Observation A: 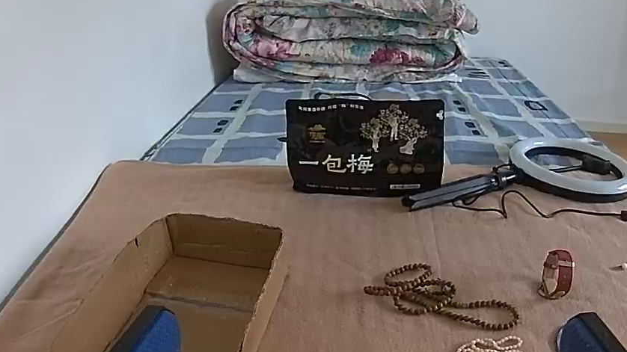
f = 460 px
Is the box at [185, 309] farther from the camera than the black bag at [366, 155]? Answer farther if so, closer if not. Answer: closer
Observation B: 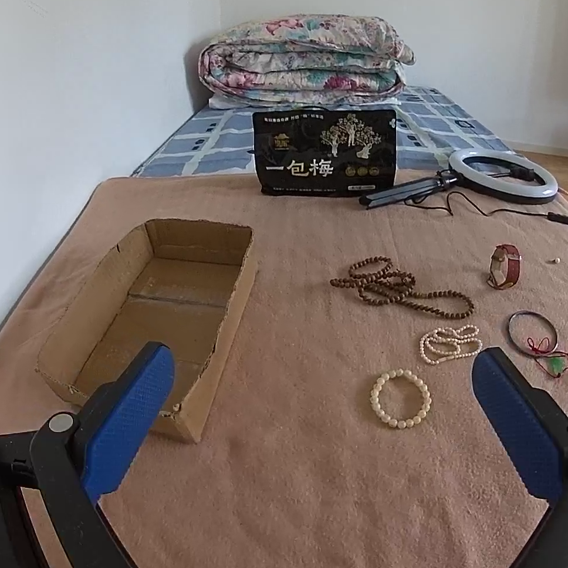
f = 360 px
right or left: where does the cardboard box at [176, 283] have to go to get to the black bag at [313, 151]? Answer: right
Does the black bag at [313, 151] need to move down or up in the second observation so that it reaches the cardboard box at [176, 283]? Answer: down
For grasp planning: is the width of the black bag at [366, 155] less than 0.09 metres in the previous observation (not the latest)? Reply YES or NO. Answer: NO
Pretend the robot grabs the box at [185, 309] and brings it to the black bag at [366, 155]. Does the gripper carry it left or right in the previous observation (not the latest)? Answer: right
